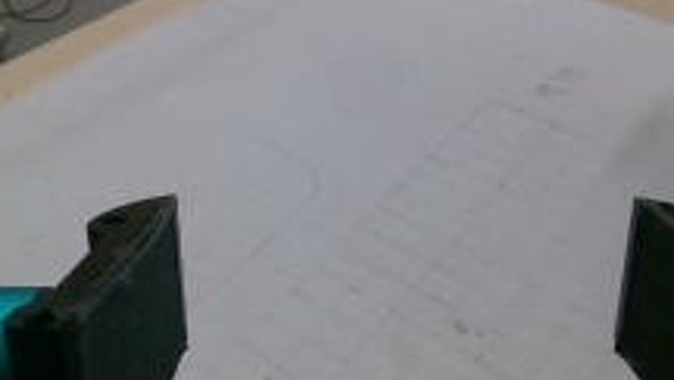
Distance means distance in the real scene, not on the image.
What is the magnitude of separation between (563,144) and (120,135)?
286mm

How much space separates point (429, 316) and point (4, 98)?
332mm

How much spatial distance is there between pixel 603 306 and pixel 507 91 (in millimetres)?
195

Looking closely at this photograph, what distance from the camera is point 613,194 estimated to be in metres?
0.40

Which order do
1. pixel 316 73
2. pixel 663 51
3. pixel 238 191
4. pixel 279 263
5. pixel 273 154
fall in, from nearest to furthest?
pixel 279 263, pixel 238 191, pixel 273 154, pixel 316 73, pixel 663 51

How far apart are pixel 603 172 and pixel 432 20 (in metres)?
0.21

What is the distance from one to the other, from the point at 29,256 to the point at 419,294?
20.4cm

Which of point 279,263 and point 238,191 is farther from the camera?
point 238,191

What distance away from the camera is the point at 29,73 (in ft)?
1.71

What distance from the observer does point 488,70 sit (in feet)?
1.66

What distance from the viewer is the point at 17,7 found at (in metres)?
1.87

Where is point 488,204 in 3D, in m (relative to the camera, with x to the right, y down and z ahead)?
(0.088, 0.008, 0.393)

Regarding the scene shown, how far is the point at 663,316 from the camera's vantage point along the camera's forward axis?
9.3 centimetres

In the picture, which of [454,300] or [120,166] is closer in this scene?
[454,300]

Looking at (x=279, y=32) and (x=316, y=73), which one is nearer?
(x=316, y=73)

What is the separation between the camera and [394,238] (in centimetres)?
37.0

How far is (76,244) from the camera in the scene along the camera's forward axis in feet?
1.18

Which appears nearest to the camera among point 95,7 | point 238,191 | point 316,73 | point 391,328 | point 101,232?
point 101,232

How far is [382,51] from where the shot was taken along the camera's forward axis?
0.52 meters

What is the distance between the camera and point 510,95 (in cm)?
48.1

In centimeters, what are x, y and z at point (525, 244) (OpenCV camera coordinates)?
(10.3, 3.0, 36.9)

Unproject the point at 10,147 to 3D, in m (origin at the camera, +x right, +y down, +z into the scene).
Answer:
(-0.204, -0.026, 0.422)

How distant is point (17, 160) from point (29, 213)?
0.05 m
